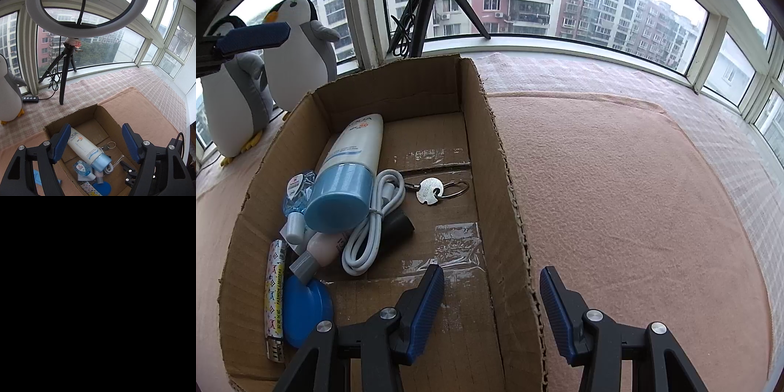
* **depth reading for the open cardboard box seen at [110, 119]:** 25 centimeters
* **the spot at [42, 108] distance from the spot at [95, 143]:** 20 centimeters
* **the tripod seen at [65, 72] vs the black clamp seen at [128, 173] nearer:** the black clamp
* **the spot at [103, 81] depth (from camera):** 46 centimeters
* **the blue cap seen at [101, 162] depth:** 16 centimeters
* **closer: the spot at [113, 97] or the spot at [95, 143]:** the spot at [95, 143]
* **the spot at [42, 108]-to-spot at [115, 93] depth gap:** 15 centimeters
* **depth of the spot at [128, 173]:** 16 centimeters
